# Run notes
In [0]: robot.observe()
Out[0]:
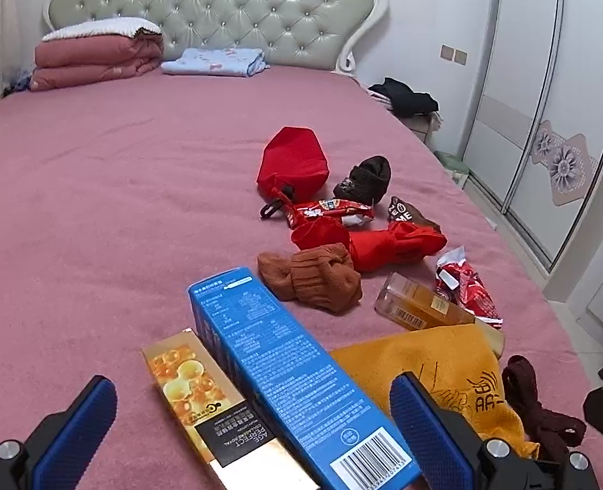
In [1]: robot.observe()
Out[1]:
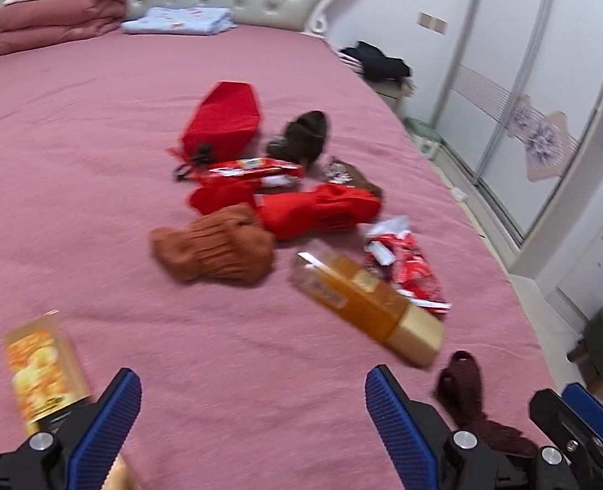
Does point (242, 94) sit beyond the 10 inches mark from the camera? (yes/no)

yes

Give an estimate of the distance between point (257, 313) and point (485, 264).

roughly 11.4 inches

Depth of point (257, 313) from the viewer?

roughly 8.6 inches

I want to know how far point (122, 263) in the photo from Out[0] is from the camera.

roughly 11.2 inches

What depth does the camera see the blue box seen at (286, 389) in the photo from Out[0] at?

roughly 6.2 inches

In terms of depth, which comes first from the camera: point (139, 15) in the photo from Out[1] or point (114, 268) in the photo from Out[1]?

point (114, 268) in the photo from Out[1]

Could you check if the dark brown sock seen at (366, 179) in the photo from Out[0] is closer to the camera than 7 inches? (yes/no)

no

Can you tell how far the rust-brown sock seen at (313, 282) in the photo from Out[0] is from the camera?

roughly 10.4 inches

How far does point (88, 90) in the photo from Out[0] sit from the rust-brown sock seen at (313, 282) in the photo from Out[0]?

roughly 52.3 inches

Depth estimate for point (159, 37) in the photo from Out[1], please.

roughly 43.7 inches

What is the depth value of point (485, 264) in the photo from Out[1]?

roughly 14.3 inches

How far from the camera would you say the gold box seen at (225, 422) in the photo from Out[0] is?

roughly 5.7 inches

